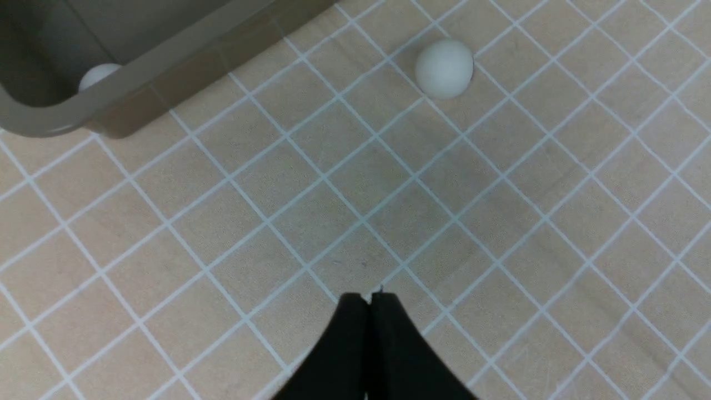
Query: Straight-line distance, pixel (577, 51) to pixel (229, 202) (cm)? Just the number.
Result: 28.2
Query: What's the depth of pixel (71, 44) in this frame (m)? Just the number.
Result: 0.348
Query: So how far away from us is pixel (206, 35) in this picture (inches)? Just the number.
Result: 10.2
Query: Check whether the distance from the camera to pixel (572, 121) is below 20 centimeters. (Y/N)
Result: N
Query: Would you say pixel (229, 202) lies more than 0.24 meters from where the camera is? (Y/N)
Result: Y
